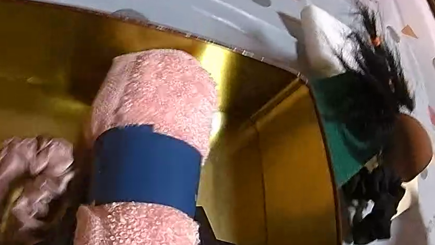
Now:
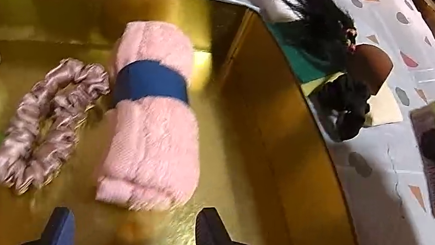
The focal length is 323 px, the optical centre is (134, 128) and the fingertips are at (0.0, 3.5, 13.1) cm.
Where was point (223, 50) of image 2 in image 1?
[244, 111]
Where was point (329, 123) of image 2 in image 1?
[346, 220]
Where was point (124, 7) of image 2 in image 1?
[111, 34]
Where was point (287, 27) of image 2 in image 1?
[332, 87]
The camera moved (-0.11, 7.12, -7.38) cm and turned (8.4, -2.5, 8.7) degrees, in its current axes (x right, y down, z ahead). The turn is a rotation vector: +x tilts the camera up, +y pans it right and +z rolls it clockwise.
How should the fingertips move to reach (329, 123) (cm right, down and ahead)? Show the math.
Match in image 1: (346, 220)
Lens distortion: too large to triangulate
Depth ≈ 24.4 cm
Right of the camera ≈ 16.9 cm
Down from the camera ≈ -0.4 cm
Offset = (right, down, depth) - fingertips = (16.9, -0.4, 24.4) - (0.0, 3.5, 13.1) = (16.9, -3.9, 11.3) cm
Would the fingertips close on that exact spot? no
